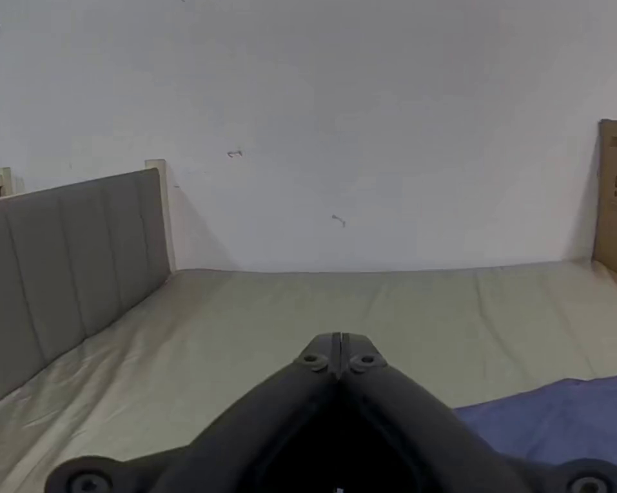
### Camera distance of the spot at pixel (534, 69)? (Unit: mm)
Depth: 921 mm.

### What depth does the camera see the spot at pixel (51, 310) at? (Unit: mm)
675 mm, roughly.

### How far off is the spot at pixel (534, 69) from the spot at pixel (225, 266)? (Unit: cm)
Approximately 124 cm.

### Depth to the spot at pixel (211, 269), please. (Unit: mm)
Looks like 1254 mm.

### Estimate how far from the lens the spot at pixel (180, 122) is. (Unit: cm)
Around 114 cm.

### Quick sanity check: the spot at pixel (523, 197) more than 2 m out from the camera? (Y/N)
N

